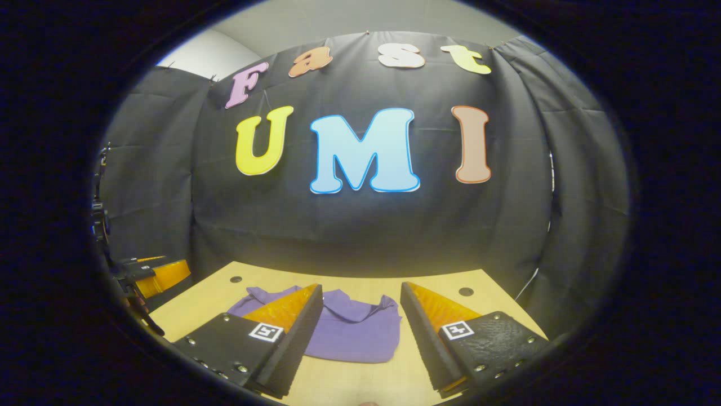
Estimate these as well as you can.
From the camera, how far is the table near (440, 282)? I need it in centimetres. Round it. approximately 53 centimetres
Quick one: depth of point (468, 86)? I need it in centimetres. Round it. approximately 43 centimetres
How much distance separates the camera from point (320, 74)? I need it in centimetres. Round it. approximately 52 centimetres
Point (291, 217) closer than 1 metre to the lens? yes
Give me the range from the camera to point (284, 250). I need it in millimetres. approximately 629 millimetres
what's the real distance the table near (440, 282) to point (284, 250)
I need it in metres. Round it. approximately 0.58 metres
